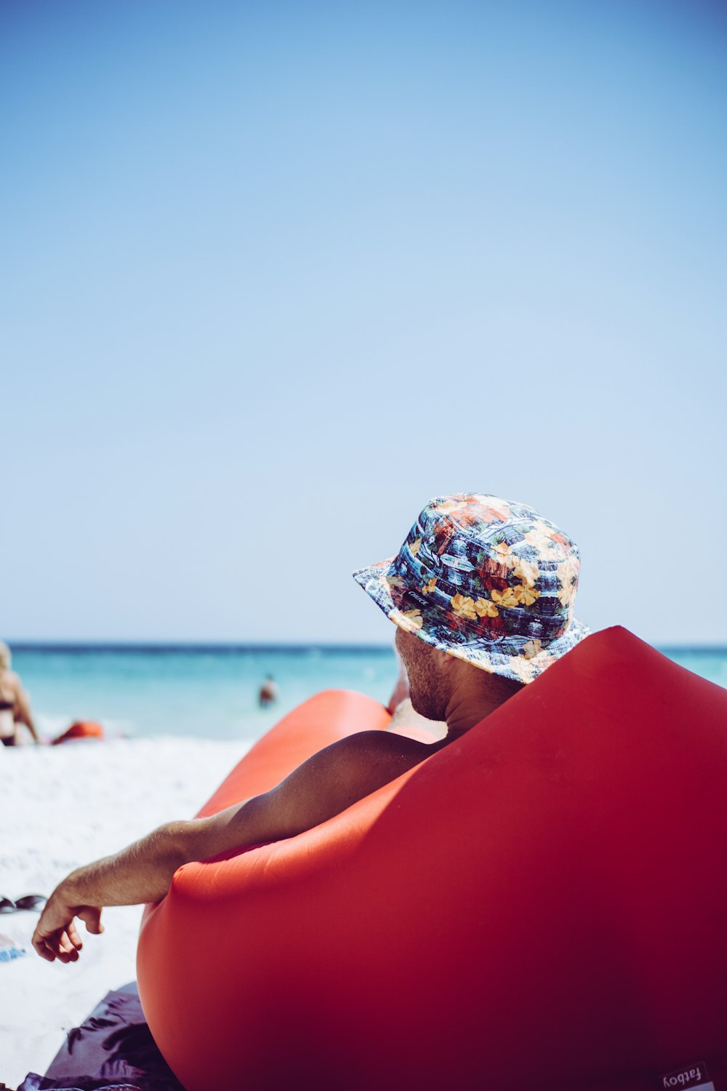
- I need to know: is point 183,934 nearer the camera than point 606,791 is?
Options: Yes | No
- No
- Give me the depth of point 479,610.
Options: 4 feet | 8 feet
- 4 feet
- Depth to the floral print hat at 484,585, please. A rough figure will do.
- 4 feet.
